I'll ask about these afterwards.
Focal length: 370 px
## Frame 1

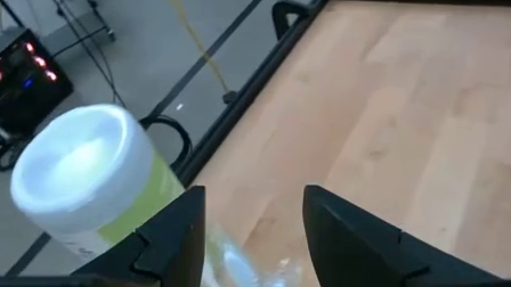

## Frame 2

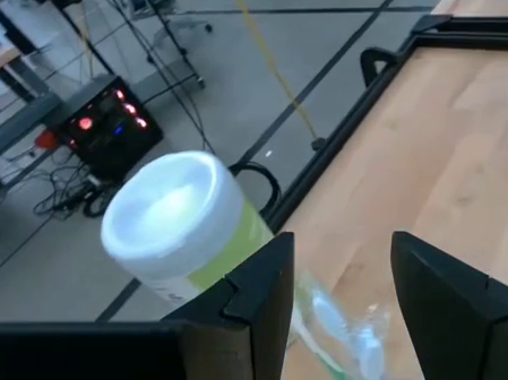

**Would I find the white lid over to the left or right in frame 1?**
Left

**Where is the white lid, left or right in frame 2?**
Left

